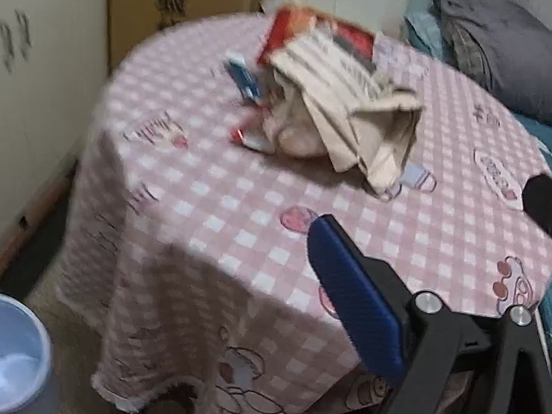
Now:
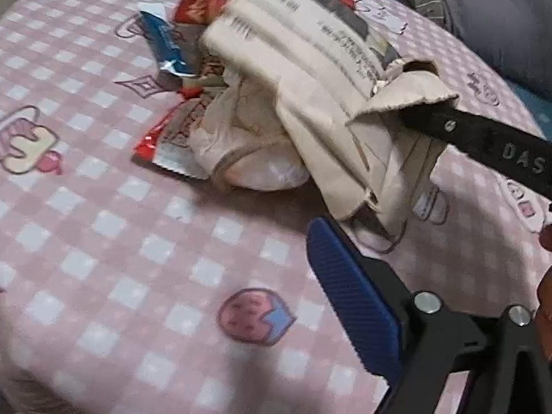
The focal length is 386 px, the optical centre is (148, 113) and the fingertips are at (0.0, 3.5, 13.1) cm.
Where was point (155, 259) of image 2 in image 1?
[244, 188]
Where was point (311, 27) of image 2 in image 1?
[334, 61]
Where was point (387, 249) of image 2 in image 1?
[384, 200]
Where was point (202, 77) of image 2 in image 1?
[270, 100]
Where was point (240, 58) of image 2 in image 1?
[286, 71]
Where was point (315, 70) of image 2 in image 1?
[330, 84]
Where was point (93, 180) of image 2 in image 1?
[206, 150]
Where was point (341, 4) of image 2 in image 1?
[359, 52]
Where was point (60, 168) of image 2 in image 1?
[186, 144]
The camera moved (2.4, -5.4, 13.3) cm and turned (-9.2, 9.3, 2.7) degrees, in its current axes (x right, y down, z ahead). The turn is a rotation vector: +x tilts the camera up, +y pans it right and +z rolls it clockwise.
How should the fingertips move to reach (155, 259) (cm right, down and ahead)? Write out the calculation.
Match in image 1: (244, 188)
Lens distortion: small
Without the rotation = (244, 188) rotated by (9.2, -9.3, -2.7) degrees = (180, 121)
Shift in y = 121 - 259 = -138 px
Pixels from centre = 121 - 113 = 8 px
Depth = (focal length * move down - pixels from centre * move ahead) / shift = (386 * (-5.4) - 8 * 13.3) / (-138) = (-2084.4 - 106.4) / (-138) = -2190.8 / (-138) = 15.9 cm
Right of the camera ≈ 0.3 cm
Down from the camera ≈ 6.3 cm
Offset = (right, down, depth) - fingertips = (0.3, 6.3, 15.9) - (0.0, 3.5, 13.1) = (0.3, 2.8, 2.8) cm
Between the fingers? no
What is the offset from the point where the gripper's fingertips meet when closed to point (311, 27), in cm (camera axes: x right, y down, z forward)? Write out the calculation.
Match in image 1: (334, 61)
Lens distortion: too large to triangulate
Estimated depth ≈ 17.2 cm
Right of the camera ≈ 7.9 cm
Down from the camera ≈ -4.2 cm
Offset = (right, down, depth) - fingertips = (7.9, -4.2, 17.2) - (0.0, 3.5, 13.1) = (7.9, -7.7, 4.1) cm
Between the fingers? no
